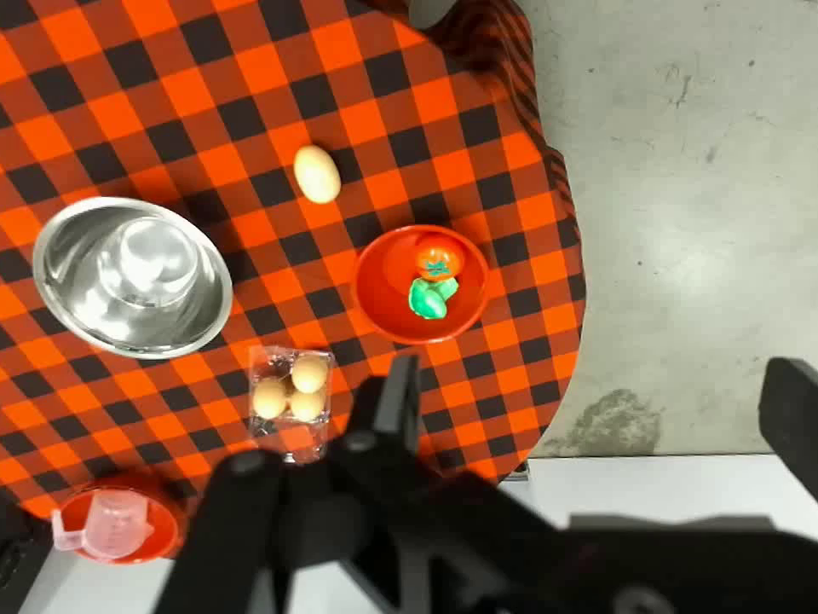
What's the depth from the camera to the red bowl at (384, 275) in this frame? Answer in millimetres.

758 millimetres

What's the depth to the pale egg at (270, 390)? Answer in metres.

0.804 metres

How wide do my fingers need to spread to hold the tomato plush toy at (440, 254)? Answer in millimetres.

57 millimetres

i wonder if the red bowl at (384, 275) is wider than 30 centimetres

no

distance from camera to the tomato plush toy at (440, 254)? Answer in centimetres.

73.1 centimetres

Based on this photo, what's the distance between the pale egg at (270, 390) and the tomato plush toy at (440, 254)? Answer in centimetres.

28.9 centimetres

